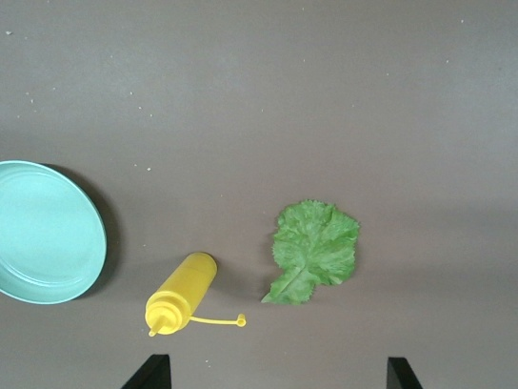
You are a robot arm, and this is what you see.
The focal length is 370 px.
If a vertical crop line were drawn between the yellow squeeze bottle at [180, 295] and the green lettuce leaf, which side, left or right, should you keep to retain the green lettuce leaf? right
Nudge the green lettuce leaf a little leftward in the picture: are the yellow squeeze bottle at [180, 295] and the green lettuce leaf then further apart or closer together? closer together
